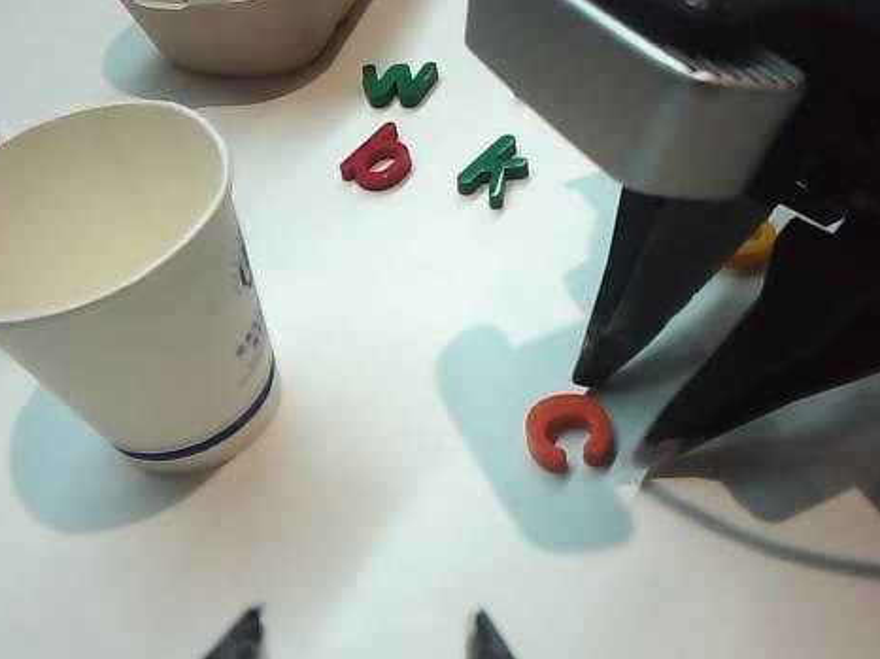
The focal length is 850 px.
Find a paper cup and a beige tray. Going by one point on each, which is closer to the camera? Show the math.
Paper cup: pixel (85, 242), depth: about 24.3 cm
Beige tray: pixel (270, 27), depth: about 34.9 cm
Comparison: 24.3 < 34.9
Closer: paper cup
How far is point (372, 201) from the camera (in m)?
0.319
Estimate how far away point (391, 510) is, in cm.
23.5
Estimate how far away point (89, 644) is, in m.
0.221
